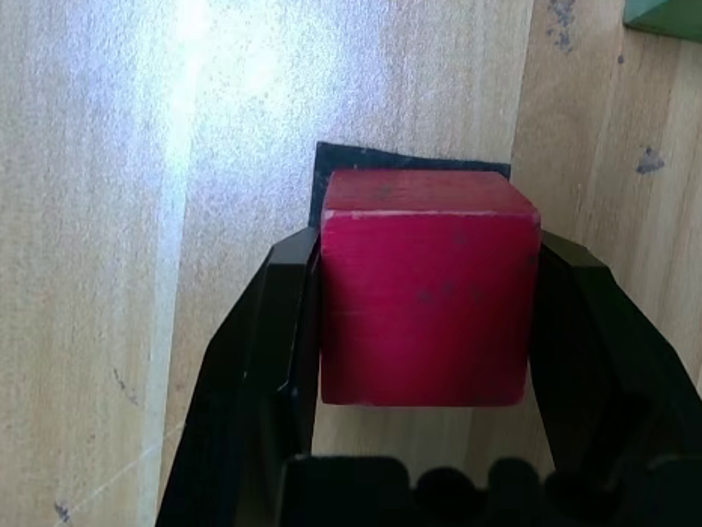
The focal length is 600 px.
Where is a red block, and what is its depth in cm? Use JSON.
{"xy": [422, 304], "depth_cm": 10.3}
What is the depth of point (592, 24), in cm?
13.1
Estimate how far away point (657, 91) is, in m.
0.132
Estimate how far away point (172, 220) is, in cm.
13.7
